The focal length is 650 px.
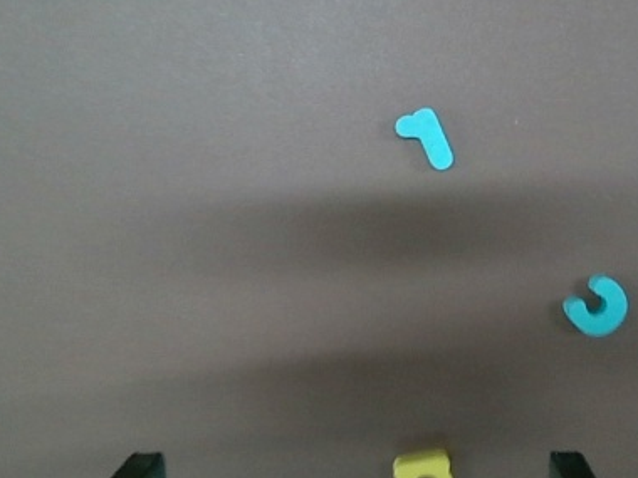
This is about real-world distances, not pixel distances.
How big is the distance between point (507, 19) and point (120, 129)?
0.522ft

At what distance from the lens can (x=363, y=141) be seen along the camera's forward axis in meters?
0.26

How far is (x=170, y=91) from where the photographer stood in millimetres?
261

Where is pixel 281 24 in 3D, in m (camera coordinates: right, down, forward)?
(-0.014, -0.084, 0.254)

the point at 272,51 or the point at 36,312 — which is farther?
the point at 36,312

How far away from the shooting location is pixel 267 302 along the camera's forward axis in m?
0.28

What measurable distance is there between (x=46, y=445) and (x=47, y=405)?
0.059ft

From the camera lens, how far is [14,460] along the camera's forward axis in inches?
11.50

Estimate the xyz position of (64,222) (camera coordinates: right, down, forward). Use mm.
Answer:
(-100, -7, 272)

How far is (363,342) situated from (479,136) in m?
0.10

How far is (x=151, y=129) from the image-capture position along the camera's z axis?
10.39 inches

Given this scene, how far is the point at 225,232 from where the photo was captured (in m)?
0.27

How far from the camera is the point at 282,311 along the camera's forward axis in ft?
0.90

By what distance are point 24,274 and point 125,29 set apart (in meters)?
0.11

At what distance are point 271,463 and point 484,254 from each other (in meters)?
0.13

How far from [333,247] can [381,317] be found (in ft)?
0.12

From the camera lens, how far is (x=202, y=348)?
0.28 m

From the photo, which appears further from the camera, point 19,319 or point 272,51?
point 19,319

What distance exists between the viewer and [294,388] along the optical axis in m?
0.28

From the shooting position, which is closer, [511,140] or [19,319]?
[511,140]

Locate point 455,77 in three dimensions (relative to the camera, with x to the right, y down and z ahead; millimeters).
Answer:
(55, -65, 254)
